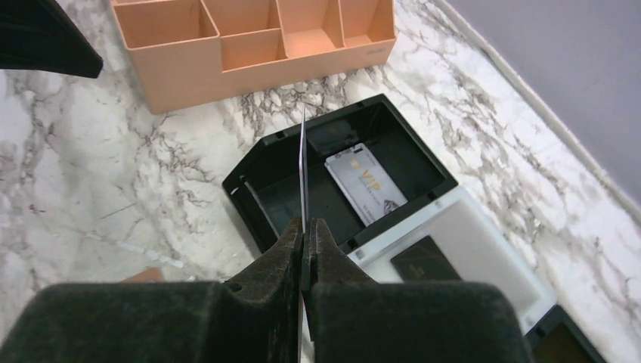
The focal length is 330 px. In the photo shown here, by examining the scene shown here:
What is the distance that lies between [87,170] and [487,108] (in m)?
0.508

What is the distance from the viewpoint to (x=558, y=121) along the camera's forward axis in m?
0.501

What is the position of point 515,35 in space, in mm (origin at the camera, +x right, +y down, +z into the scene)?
(312, -241, 525)

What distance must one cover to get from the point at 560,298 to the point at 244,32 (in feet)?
1.551

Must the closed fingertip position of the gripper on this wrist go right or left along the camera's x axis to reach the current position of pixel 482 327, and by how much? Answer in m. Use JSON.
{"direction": "right", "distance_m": 0.022}

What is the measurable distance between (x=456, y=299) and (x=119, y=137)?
38.7 centimetres

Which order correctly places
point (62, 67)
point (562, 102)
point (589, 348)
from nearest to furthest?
point (62, 67) → point (589, 348) → point (562, 102)

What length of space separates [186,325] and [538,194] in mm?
485

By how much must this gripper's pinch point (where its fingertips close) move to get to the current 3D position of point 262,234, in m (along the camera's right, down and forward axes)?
(-0.045, 0.025, 0.134)

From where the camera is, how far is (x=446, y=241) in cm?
32.8

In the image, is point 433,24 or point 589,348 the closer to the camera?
point 589,348

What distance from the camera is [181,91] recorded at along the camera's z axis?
1.152 ft

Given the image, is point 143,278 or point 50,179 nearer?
point 143,278

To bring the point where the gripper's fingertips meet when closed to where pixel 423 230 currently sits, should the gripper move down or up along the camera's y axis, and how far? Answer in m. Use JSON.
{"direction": "down", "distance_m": 0.031}

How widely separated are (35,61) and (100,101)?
8.44 inches

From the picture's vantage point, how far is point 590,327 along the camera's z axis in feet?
1.131

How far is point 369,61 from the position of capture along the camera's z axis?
46.0 centimetres

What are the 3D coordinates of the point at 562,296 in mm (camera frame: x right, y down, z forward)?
(262, 124, 355)

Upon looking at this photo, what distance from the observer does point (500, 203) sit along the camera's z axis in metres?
0.400

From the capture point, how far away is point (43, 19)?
156 millimetres

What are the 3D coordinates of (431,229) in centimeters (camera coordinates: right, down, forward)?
(11.3, 4.7, 33.9)

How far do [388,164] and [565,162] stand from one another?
287mm

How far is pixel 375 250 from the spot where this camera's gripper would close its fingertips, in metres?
0.118

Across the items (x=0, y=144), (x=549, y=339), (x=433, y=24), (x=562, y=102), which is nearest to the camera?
(x=549, y=339)

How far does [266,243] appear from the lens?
0.281 metres

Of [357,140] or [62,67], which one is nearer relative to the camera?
[62,67]

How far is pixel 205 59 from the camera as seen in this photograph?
0.329 m
